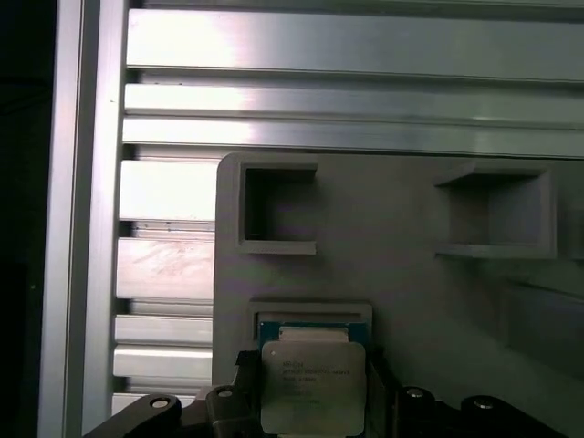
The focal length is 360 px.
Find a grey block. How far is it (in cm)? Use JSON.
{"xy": [502, 210], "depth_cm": 16.6}
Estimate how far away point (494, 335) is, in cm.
17.8
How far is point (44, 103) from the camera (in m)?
1.026
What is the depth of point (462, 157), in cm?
18.4
